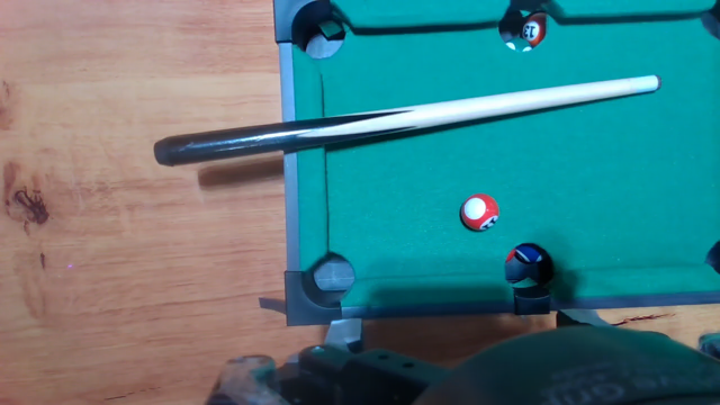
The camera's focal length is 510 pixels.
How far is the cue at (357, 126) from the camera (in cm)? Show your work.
True size ≈ 34.7 cm
Edges: (154, 153), (659, 88)
Size in the image = √((659 − 154)² + (153 − 88)²) = 509 px
Depth = focal length × true size / size in the image = 510 × 34.7 / 509 = 34.8 cm
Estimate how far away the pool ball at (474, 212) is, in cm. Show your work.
True size ≈ 2.6 cm
Edges: (460, 212), (498, 212)
Size in the image = 498 − 460 = 38 px
Depth = focal length × true size / size in the image = 510 × 2.6 / 38 = 34.9 cm
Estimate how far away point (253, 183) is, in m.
0.424
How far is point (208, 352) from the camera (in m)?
0.428
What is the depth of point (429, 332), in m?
0.415
